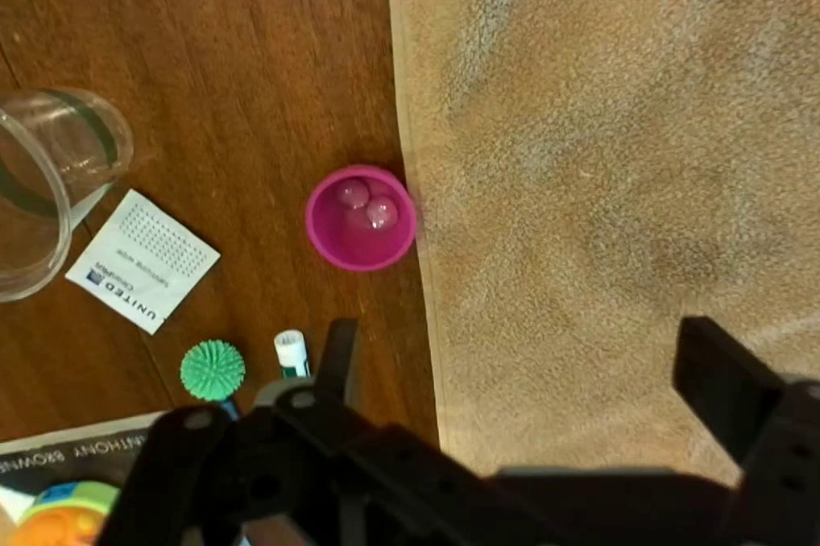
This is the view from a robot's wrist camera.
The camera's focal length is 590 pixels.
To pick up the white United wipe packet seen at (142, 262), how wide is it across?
6.5 centimeters
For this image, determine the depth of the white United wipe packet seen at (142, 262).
36.9 centimeters
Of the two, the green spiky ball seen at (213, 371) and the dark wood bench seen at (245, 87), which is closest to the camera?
The dark wood bench
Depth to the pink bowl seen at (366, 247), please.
35.1 centimeters
